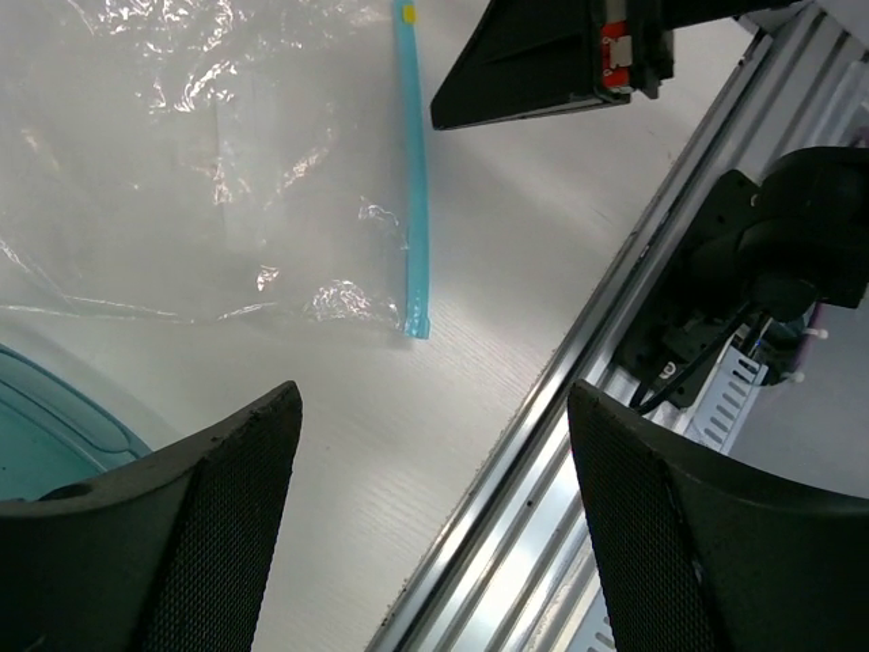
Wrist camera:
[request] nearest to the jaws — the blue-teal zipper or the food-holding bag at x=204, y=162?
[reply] blue-teal zipper
